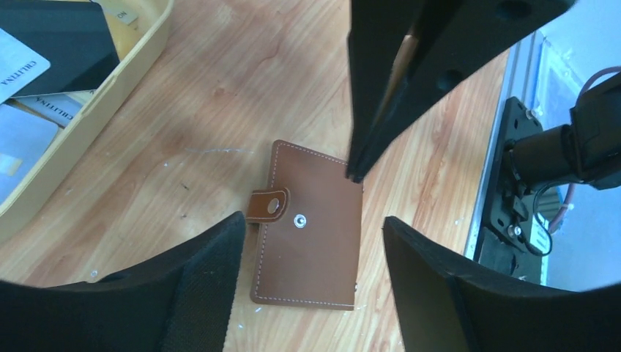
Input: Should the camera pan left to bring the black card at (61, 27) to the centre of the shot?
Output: Yes
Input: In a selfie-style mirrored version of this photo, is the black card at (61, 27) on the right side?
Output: Yes
